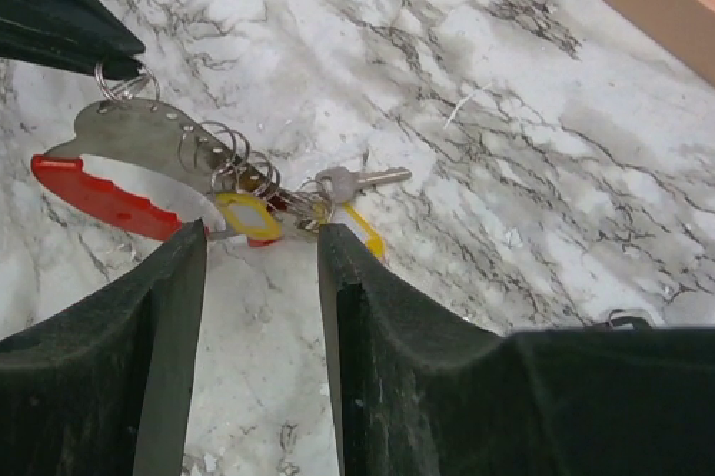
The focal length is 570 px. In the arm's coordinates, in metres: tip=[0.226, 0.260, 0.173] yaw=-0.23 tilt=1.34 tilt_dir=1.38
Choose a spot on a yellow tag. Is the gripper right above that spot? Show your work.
Yellow tag: at (245, 210)
Where the gripper would land: (328, 330)
Gap right in the picture ≈ -0.025 m
Gap up in the picture ≈ 0.038 m
Picture right, in the arm's axes = (cos(yaw), sin(yaw)) = (cos(-0.23), sin(-0.23)) = (0.974, -0.228)
Picture up, in the arm's axes = (-sin(yaw), cos(yaw)) = (0.228, 0.974)
Move = gap right * picture right + gap up * picture up = -0.025 * (0.974, -0.228) + 0.038 * (0.228, 0.974) = (-0.016, 0.043) m
Goal = tip + move = (0.226, 0.260) + (-0.016, 0.043) = (0.210, 0.303) m
Distance to move = sqrt((-0.016)^2 + 0.043^2) = 0.046 m
Lined up (within 0.02 m)? 0.046 >= 0.02, so no
